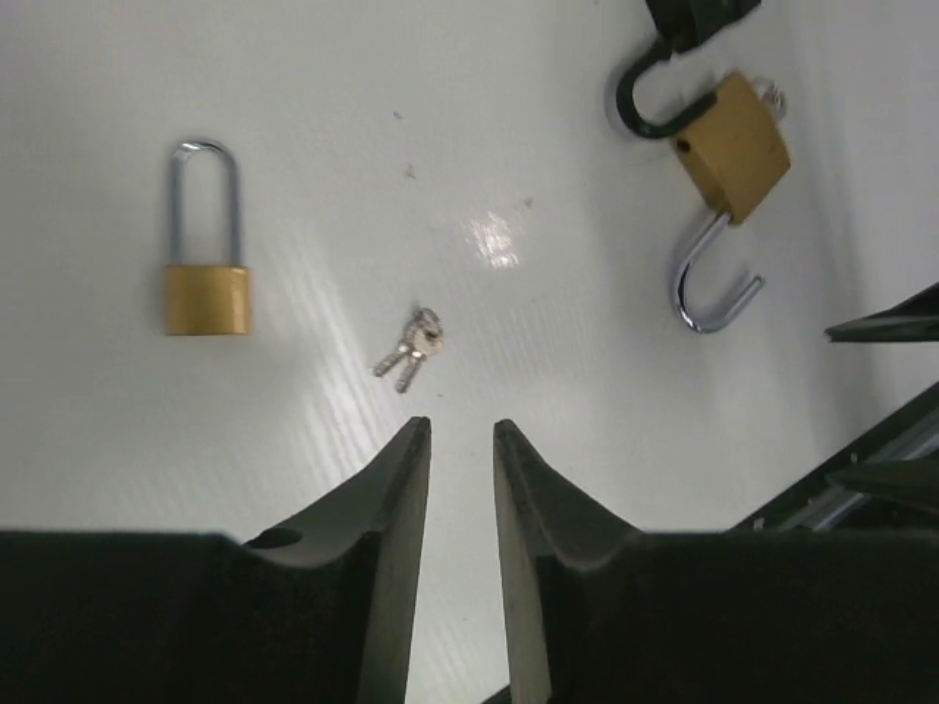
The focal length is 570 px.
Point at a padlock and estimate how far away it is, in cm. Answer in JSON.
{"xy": [207, 297], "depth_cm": 21.0}
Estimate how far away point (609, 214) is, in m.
0.30
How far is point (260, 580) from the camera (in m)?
0.04
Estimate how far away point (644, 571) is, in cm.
3.4
